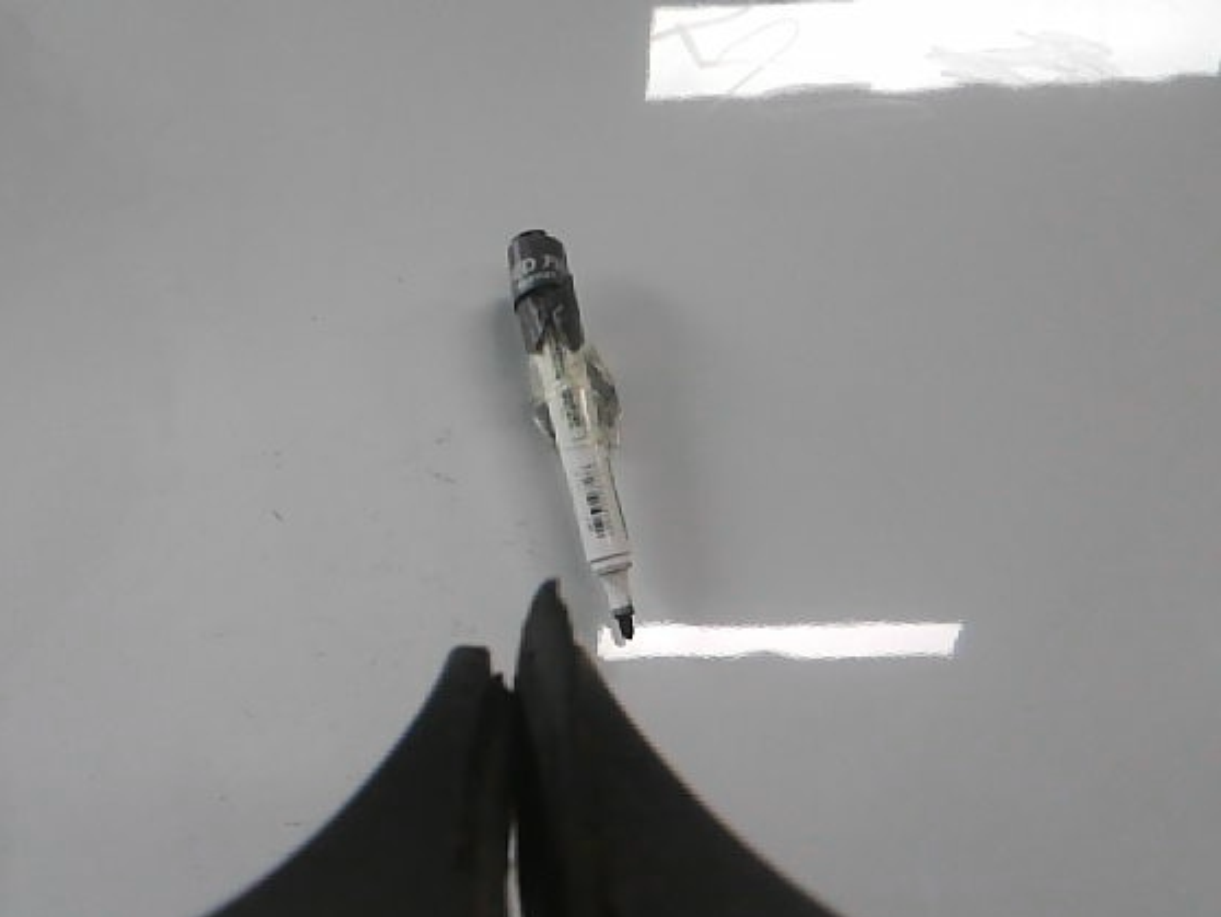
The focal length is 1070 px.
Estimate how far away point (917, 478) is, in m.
0.365
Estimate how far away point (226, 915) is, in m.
0.068
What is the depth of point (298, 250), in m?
0.383
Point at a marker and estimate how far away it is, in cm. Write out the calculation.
Pixel: (570, 434)
Edge pixels: (532, 229), (634, 637)
Span in the image = sqrt((634 - 532)^2 + (637 - 229)^2) = 421 px
Actual span ≈ 13.7 cm
Distance from the camera = focal length * actual span / span in the image = 1070 * 13.7 / 421 = 34.8 cm
